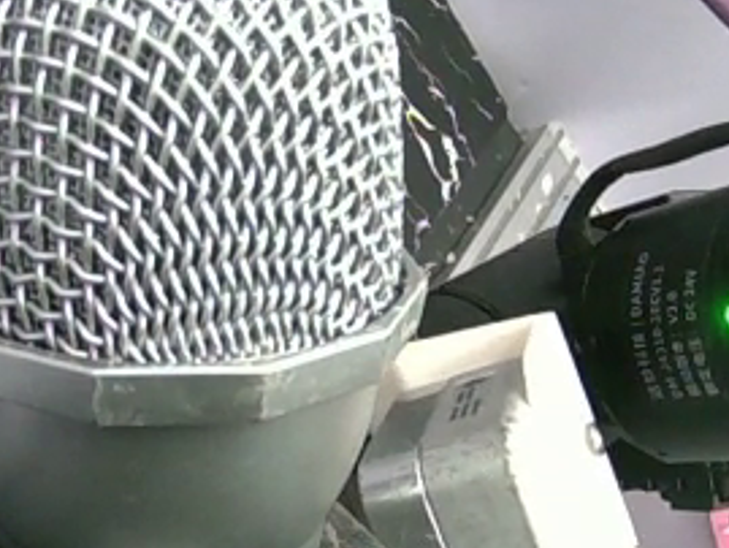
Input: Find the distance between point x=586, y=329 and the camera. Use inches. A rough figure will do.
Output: About 9in.
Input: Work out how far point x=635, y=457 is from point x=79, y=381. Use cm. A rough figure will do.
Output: It's about 22cm.
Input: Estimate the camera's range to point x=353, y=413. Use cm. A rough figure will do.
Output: The depth is 10cm.
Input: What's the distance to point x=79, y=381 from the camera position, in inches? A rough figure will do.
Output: 3in or so.
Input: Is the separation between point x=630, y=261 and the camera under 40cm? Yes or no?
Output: Yes
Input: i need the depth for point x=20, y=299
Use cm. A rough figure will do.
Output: The depth is 8cm.
